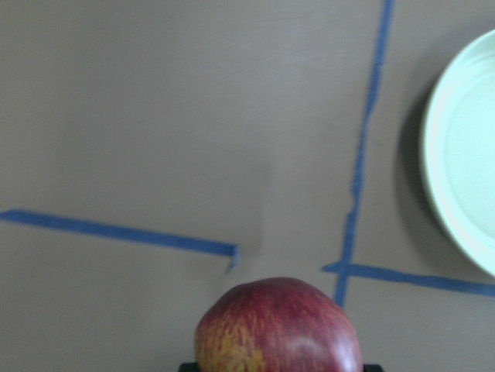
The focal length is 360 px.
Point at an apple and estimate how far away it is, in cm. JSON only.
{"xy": [272, 325], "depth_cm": 14.0}
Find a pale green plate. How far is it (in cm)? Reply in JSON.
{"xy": [458, 136], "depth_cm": 30.9}
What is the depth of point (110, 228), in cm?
27.3
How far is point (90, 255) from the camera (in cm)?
26.9
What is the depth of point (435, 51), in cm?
32.0
